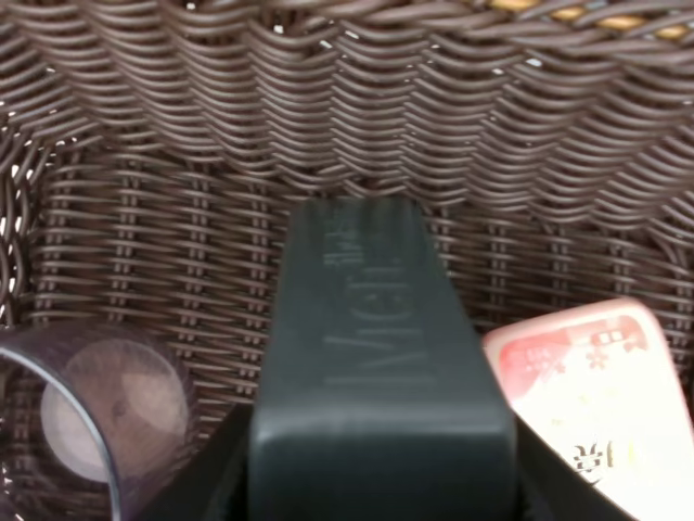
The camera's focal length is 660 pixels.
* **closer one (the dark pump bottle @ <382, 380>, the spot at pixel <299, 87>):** the dark pump bottle @ <382, 380>
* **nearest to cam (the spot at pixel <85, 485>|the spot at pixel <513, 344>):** the spot at pixel <513, 344>
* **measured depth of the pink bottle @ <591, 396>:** 186 millimeters
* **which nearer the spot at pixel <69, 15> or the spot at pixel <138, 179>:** the spot at pixel <69, 15>
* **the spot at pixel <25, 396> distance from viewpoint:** 224 millimeters
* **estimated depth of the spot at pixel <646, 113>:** 165 millimeters
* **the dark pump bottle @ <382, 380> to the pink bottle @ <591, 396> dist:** 121 millimeters
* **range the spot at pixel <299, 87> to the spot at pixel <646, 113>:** 88 millimeters
